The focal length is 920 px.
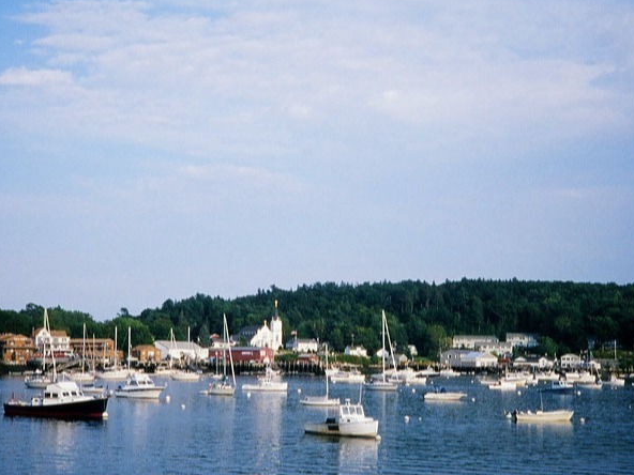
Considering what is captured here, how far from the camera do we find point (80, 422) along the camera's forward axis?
65.7 metres

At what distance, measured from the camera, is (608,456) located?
1934 inches

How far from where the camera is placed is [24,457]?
44.7 m

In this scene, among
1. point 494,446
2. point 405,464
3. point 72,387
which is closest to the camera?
point 405,464

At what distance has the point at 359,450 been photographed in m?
49.6

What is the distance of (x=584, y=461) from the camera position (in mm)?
46450

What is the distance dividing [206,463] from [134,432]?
16314mm

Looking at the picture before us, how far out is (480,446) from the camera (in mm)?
53596

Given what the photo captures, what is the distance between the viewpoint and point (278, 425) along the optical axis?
66.8 metres

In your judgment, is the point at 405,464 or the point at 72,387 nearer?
the point at 405,464

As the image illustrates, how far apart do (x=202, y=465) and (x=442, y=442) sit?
18.2 m

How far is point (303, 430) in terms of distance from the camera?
61.4 meters

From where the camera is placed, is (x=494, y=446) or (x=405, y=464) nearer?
(x=405, y=464)

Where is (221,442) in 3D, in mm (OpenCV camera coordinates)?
(-5643, 12096, 54031)

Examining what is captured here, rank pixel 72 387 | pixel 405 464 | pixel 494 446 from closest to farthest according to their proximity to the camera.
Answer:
pixel 405 464 < pixel 494 446 < pixel 72 387

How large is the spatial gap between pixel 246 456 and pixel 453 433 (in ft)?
64.0

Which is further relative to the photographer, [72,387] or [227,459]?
[72,387]

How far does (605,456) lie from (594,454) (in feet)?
3.13

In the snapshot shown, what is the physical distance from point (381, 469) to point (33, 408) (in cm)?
3415

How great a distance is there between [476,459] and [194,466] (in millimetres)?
14561

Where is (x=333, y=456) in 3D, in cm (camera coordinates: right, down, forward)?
(85, 1127, 4720)

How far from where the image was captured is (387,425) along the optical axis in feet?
224

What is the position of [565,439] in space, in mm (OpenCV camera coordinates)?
(15783, 12827, 58473)
